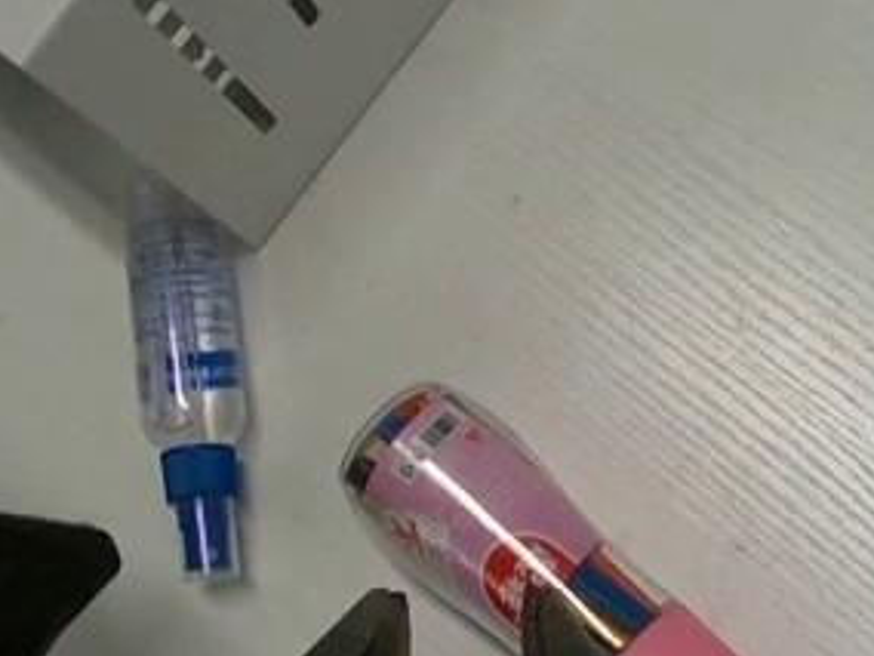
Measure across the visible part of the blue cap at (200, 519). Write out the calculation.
True span ≈ 3.9 cm
Edge pixels: (200, 445), (200, 574)
Apparent span = 574 - 445 = 129 px
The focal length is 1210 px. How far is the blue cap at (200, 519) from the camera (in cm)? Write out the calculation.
Distance from the camera = focal length * true span / apparent span = 1210 * 3.9 / 129 = 36.6 cm
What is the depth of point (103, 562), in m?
0.304
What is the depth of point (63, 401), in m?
0.408
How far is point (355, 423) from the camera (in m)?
0.381
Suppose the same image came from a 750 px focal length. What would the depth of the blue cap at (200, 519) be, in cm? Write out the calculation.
Distance from the camera = focal length * true span / apparent span = 750 * 3.9 / 129 = 22.7 cm
